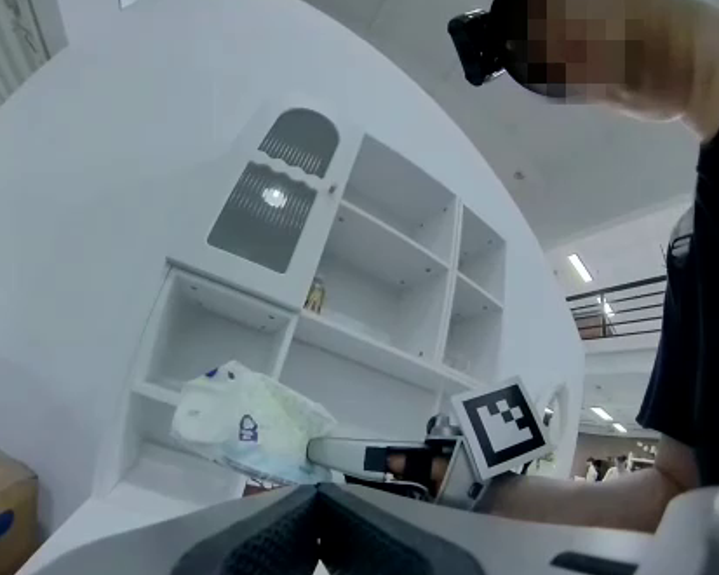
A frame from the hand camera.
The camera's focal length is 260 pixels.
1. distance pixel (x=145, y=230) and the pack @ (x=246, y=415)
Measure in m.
About 0.776 m
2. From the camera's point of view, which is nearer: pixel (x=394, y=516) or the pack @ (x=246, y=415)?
Pixel (x=394, y=516)
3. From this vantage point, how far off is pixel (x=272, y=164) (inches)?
About 24.0 in
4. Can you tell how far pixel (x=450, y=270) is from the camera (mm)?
About 813 mm
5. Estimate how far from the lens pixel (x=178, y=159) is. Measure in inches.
About 29.9 in
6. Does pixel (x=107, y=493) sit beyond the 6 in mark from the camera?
Yes
